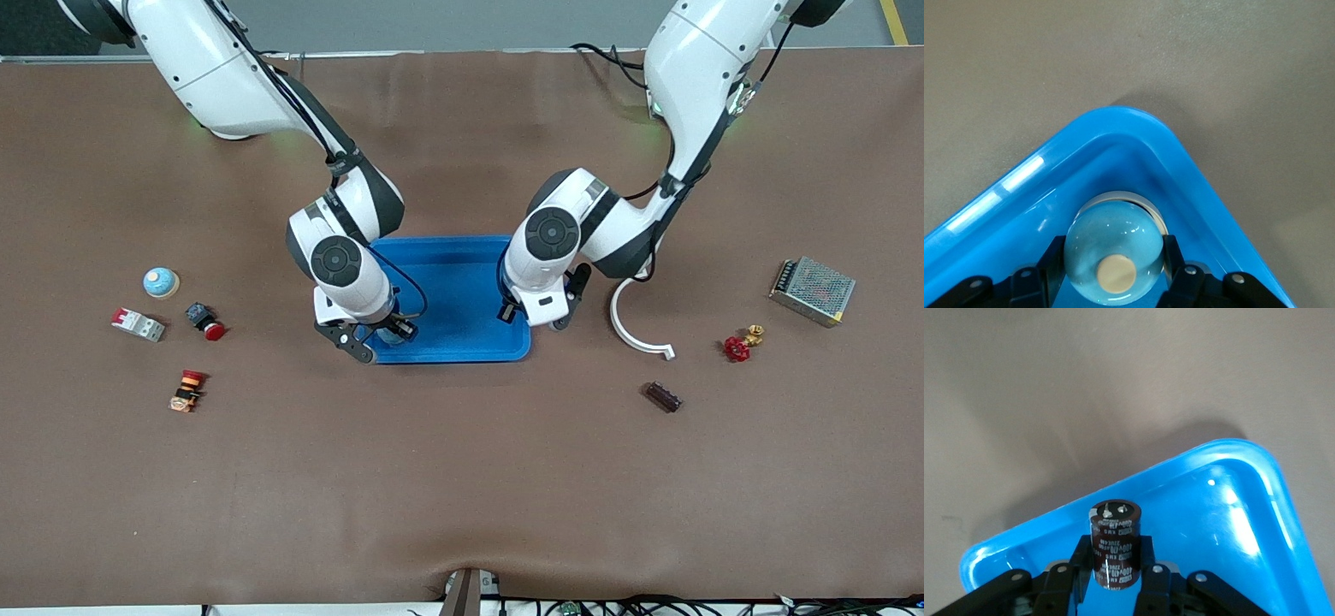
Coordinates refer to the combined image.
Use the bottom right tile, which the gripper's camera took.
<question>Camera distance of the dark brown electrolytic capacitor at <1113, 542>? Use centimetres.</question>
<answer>About 13.0 centimetres.</answer>
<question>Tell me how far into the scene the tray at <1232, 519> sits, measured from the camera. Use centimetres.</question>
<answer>Approximately 19.9 centimetres.</answer>
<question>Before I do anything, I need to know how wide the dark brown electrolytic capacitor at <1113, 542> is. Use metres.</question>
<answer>Something like 0.027 metres.</answer>
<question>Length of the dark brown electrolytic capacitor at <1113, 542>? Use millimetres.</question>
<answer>About 51 millimetres, I think.</answer>
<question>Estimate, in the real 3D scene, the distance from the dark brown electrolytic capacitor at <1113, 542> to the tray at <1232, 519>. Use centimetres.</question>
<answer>The distance is about 11.3 centimetres.</answer>
